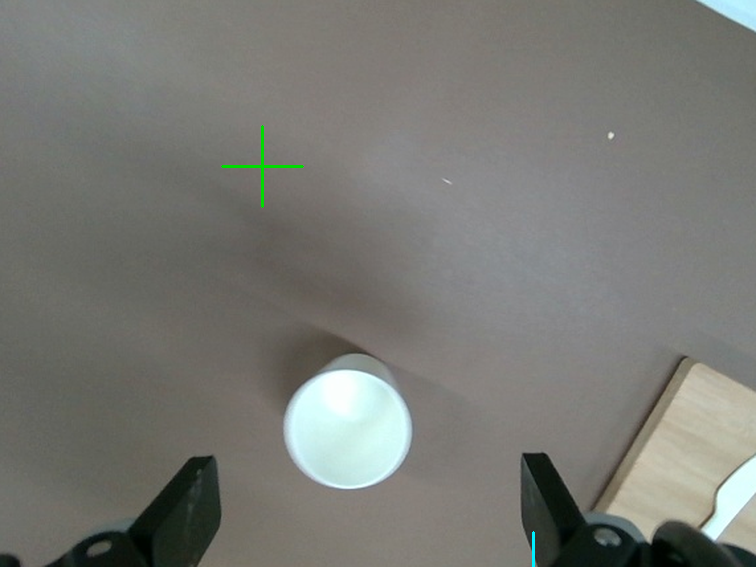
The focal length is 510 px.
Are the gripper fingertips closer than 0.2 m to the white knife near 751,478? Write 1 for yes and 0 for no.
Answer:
0
